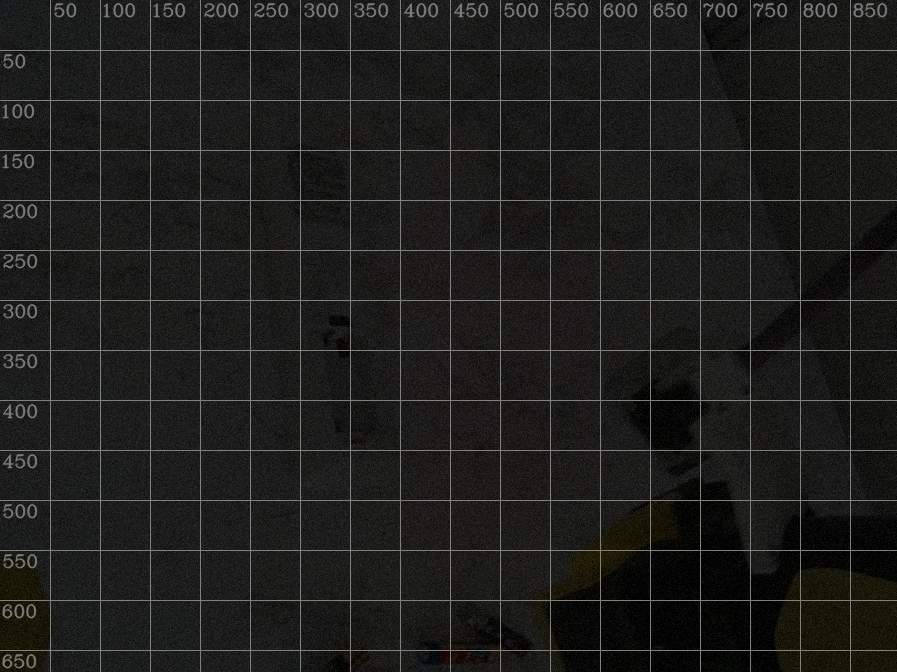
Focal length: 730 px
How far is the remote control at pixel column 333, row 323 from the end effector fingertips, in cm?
~24 cm

